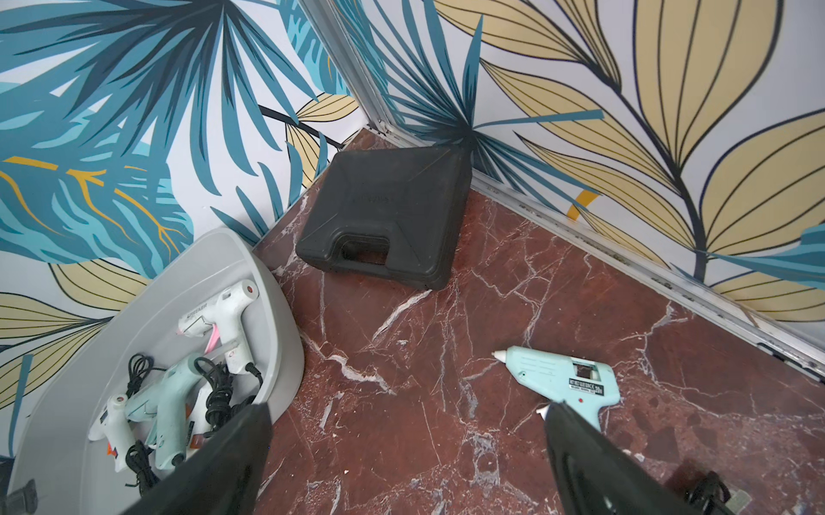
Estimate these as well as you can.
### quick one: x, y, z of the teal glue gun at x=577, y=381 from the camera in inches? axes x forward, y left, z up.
(10.9, -6.5, -4.5)

